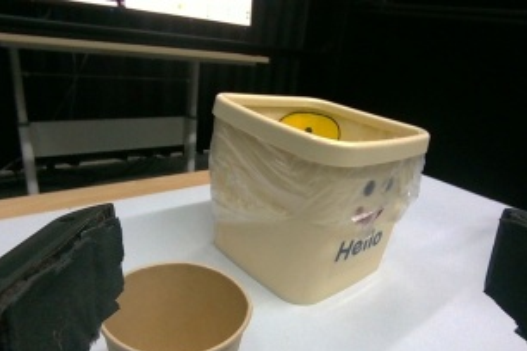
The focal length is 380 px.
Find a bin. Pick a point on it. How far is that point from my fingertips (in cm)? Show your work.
Where the fingertips would meet: pixel (300, 231), depth: about 11.4 cm
Bin: pixel (316, 179), depth: about 27.0 cm
Forward = object depth - fingertip depth = 27.0 - 11.4 = 15.6 cm
Right of the fingertips: about 2.4 cm
Down from the fingertips: about -2.7 cm
Distance = sqrt(forward^2 + right^2 + down^2) = sqrt(15.6^2 + 2.4^2 + (-2.7)^2) = 16.0 cm
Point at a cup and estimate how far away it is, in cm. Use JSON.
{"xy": [173, 331], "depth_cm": 23.1}
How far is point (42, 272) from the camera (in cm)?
6.4
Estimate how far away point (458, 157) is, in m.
0.894
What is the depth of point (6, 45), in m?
1.048
